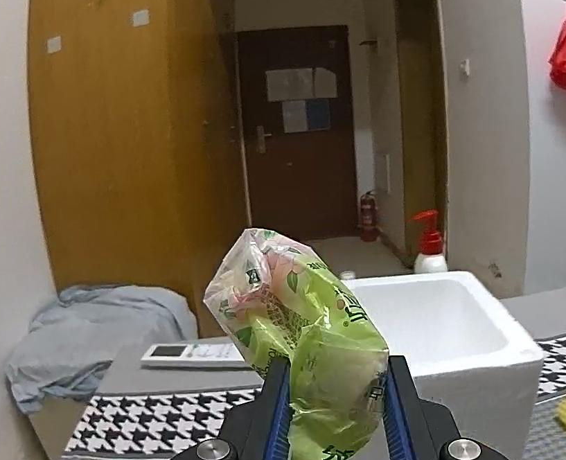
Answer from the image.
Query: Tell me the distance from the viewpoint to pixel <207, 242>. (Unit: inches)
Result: About 78 in
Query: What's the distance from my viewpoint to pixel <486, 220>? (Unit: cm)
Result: About 177 cm
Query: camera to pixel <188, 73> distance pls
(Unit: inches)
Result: About 68 in
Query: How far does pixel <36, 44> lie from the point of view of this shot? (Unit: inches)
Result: About 53 in
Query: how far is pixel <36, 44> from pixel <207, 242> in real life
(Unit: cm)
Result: About 118 cm
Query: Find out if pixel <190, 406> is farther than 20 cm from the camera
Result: Yes
